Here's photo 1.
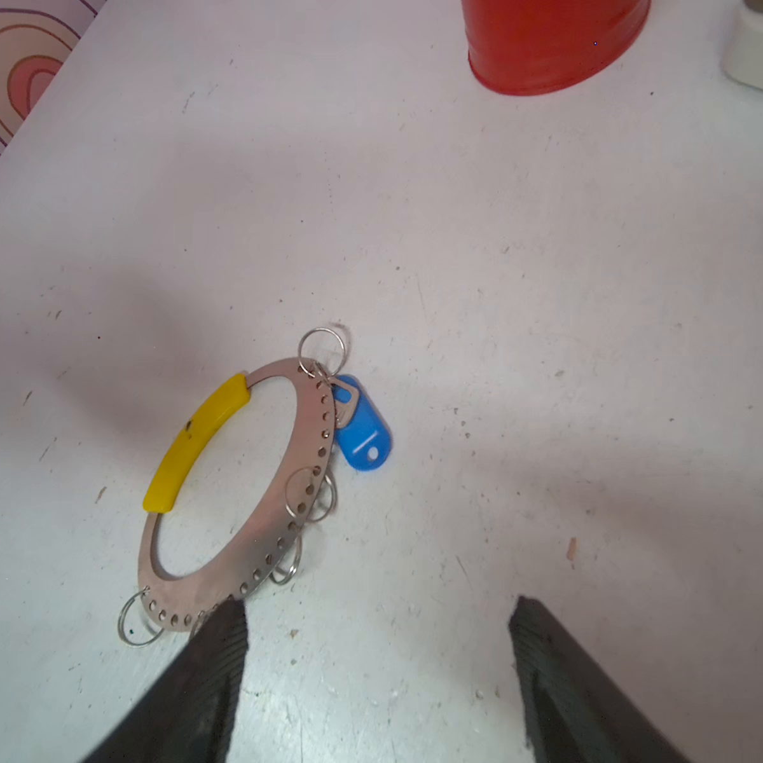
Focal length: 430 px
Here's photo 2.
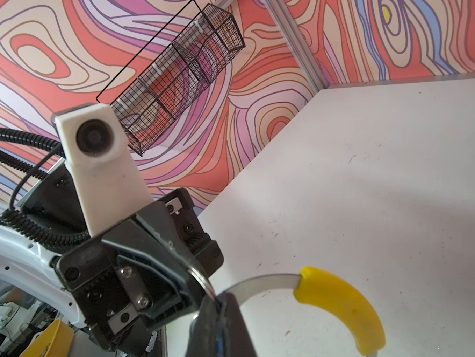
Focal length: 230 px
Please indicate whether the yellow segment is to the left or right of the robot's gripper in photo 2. right
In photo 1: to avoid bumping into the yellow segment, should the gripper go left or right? right
